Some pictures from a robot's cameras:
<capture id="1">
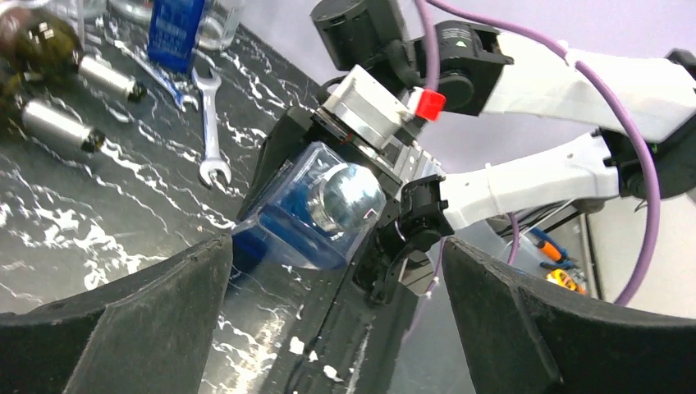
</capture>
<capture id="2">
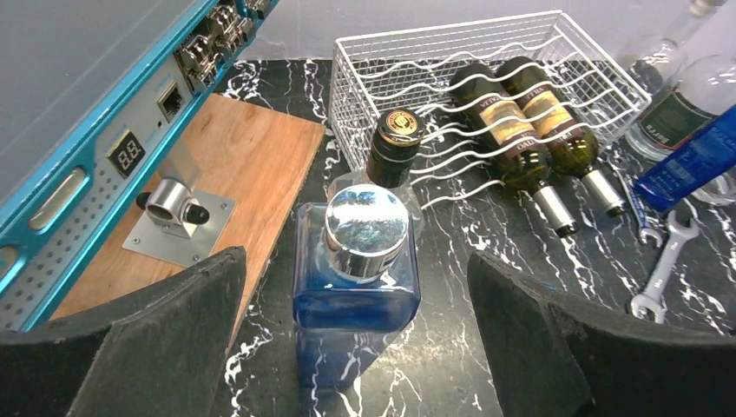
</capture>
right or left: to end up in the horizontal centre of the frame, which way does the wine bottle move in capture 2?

left

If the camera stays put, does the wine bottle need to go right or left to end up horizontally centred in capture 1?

right

